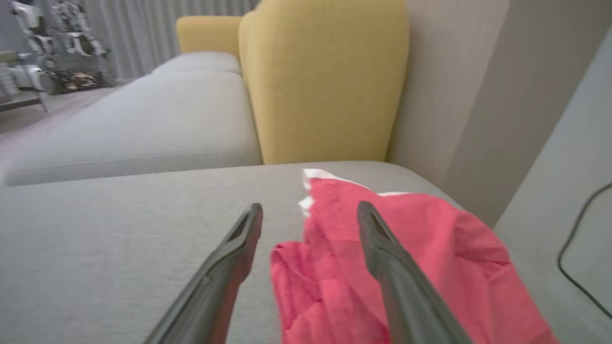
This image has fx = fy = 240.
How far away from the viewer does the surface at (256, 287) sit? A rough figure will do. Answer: About 21 cm.
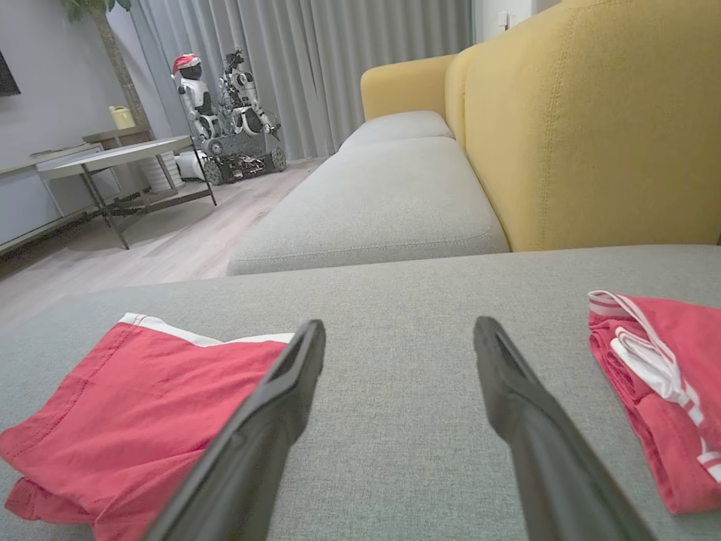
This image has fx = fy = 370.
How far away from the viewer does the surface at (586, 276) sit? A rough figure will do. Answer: About 39 cm.
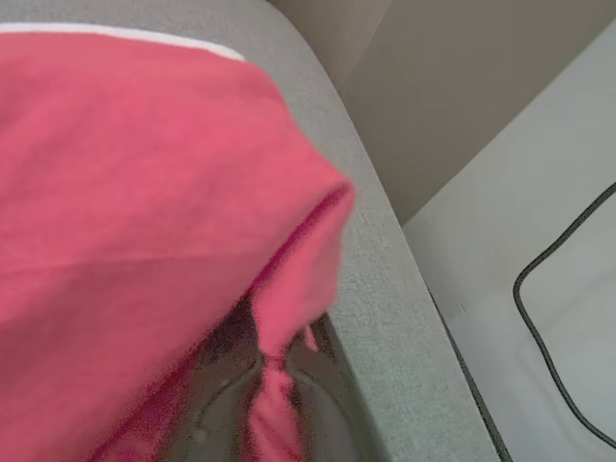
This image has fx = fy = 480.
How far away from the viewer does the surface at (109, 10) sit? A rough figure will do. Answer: About 28 cm.
